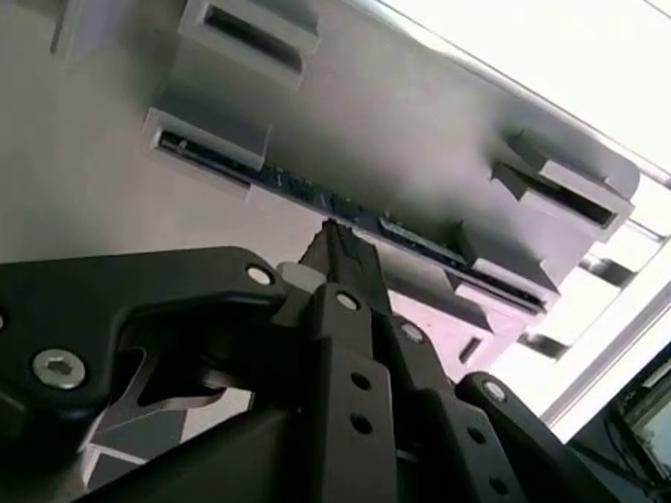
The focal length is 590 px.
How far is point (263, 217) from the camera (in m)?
0.208
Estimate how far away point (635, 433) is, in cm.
120.1
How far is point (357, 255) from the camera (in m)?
0.155
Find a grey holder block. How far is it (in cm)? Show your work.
Position in the image: (227, 23)
Edge pixels: (187, 3), (305, 61)
Apparent size = sqrt((305 - 187)^2 + (61 - 3)^2) = 131 px
Physical size ≈ 3.5 cm
Distance = focal length * physical size / apparent size = 590 * 3.5 / 131 = 15.8 cm
